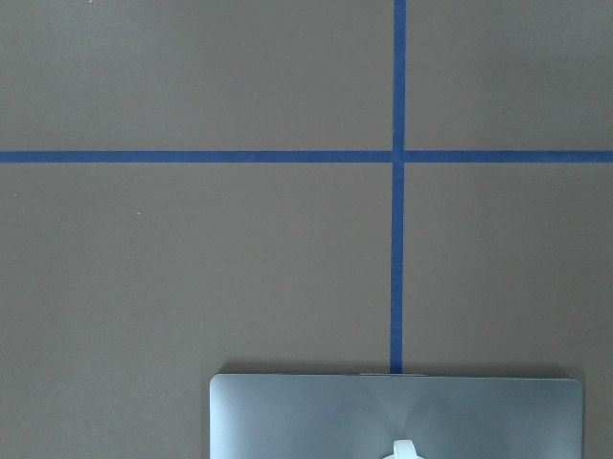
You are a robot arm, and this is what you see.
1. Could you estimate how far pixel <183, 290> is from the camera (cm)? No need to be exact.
39 centimetres.
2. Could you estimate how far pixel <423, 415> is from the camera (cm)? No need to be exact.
37 centimetres.
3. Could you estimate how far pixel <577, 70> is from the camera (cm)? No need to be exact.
37 centimetres.
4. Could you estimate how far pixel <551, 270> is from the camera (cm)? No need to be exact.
37 centimetres.
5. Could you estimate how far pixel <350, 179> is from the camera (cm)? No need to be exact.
38 centimetres.
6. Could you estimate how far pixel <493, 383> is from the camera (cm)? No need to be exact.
37 centimetres.
